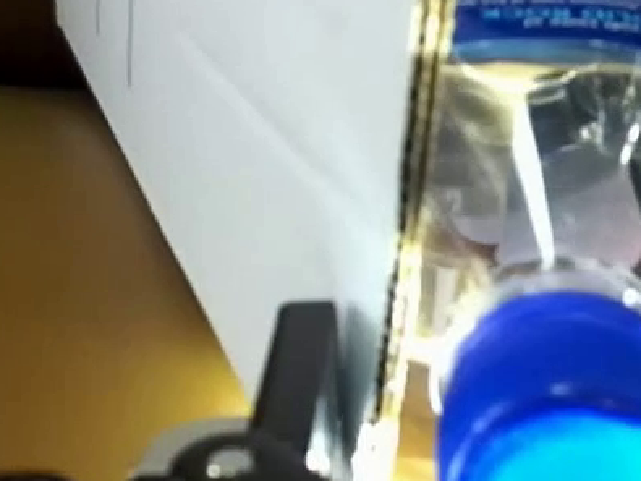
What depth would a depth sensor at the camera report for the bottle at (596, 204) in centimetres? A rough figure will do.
17 centimetres
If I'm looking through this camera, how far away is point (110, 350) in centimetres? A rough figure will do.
26 centimetres
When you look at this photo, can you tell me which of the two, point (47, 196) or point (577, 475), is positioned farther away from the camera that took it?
point (47, 196)
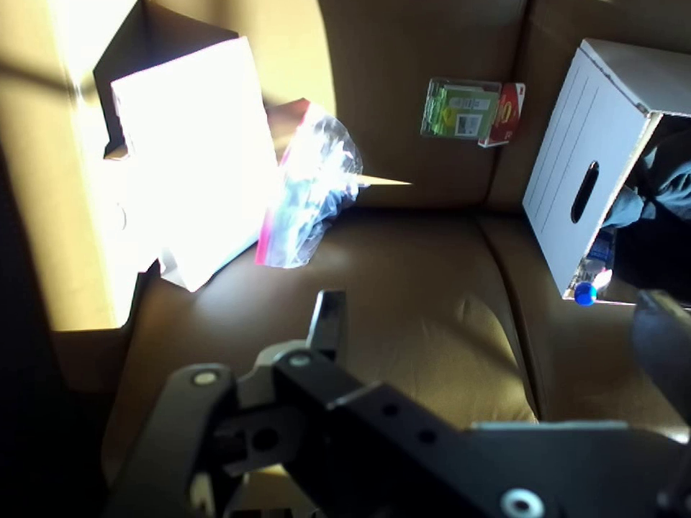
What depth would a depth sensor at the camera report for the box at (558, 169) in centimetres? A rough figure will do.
89 centimetres
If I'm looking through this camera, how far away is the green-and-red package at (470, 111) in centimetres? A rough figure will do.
89 centimetres
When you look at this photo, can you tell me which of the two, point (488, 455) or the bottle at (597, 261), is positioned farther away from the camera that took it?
the bottle at (597, 261)
